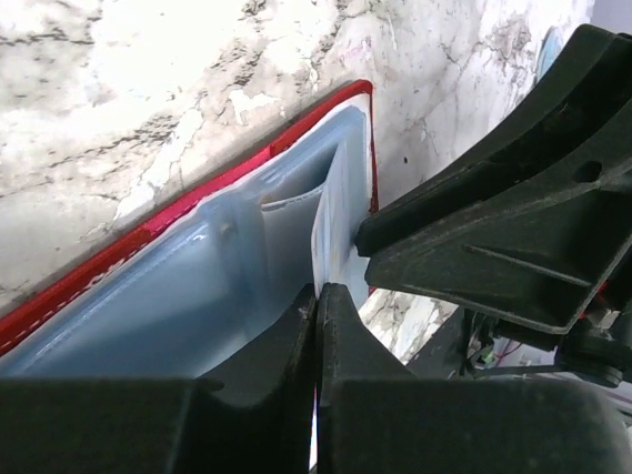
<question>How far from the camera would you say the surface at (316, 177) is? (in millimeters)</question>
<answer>166 millimeters</answer>
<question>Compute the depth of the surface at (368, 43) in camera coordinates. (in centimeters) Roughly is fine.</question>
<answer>18 centimeters</answer>
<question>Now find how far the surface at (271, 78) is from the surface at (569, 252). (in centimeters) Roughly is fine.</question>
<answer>12 centimeters</answer>
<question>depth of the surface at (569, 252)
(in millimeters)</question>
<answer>170 millimeters</answer>
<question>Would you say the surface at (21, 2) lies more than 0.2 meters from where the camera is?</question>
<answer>no</answer>
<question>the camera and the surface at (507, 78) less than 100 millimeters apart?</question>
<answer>no</answer>
